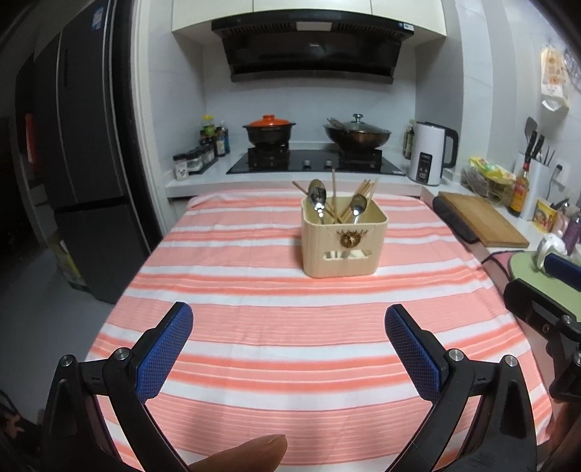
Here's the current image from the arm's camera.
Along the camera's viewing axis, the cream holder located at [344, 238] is 0.411 metres out.
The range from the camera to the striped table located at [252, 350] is 0.323 metres.
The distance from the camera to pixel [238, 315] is 0.383 metres.
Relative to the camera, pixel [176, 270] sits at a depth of 0.479 metres.
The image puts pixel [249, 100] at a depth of 1.154 metres.
